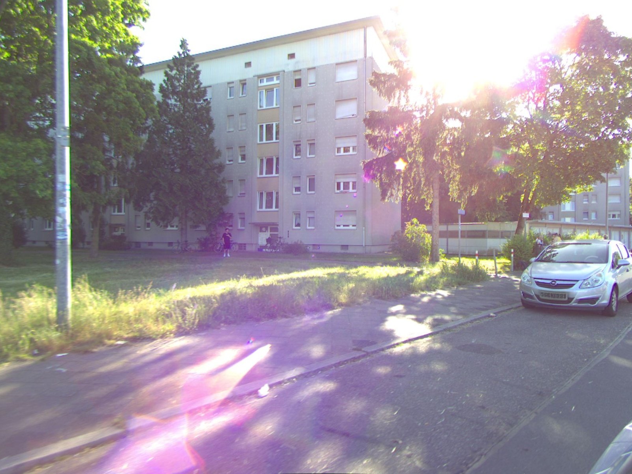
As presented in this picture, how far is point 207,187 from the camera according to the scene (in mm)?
27825

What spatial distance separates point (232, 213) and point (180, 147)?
661cm

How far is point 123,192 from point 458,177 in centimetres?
1807

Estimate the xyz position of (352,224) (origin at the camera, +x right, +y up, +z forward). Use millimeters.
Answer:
(3165, 1033, 33711)

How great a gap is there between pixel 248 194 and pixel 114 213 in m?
15.3

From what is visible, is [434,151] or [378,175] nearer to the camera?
[434,151]

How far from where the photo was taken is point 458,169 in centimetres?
1792

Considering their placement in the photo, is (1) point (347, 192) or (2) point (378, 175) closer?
(2) point (378, 175)

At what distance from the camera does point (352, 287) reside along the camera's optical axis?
30.4 ft

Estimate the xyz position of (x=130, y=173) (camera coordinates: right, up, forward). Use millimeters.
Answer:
(-11516, 3771, 24564)

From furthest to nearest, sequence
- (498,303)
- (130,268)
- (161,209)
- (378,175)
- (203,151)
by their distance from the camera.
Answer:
1. (203,151)
2. (161,209)
3. (378,175)
4. (130,268)
5. (498,303)

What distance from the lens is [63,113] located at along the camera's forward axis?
5247mm

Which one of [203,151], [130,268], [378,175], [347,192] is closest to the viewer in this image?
[130,268]

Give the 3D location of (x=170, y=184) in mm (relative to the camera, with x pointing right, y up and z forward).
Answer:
(-11290, 3948, 30630)

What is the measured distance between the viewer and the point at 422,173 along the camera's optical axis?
19154 mm

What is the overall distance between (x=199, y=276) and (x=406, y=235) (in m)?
11.3

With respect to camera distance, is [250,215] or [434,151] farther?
[250,215]

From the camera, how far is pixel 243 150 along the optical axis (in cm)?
3244

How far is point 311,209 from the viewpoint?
30.0 metres

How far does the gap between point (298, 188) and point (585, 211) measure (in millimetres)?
56298

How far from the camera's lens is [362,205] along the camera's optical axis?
92.4ft

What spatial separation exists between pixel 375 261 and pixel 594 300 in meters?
12.9

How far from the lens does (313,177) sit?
98.9 ft
